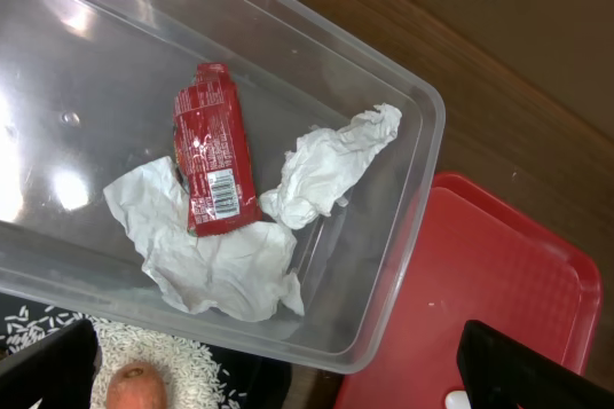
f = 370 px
hand lined up w/ the red wrapper at <210, 142> to within 20mm? Write 1 for yes and 0 for no.
0
Forward gap along the gripper's pointing direction between gripper tips and the red wrapper at <210, 142>, in mm? No need to be exact. Number only.
172
Report the distance the white napkin at <213, 270> lies ahead of the fingertips along the gripper's heading. Answer in mm. No need to be exact. Number only.
141
can u tell if the white napkin at <213, 270> is left or right of gripper
left
